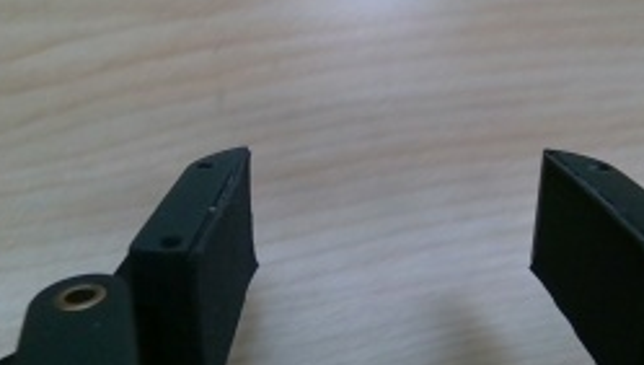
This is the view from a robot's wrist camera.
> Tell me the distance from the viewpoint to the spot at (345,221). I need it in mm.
130 mm.
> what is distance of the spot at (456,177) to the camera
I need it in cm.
13.7 cm.
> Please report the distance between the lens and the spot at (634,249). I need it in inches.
2.8 in.
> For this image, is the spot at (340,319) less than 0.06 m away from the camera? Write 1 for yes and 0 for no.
0
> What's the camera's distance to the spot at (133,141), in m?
0.138 m.
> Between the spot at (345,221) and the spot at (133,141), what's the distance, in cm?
5.5 cm.
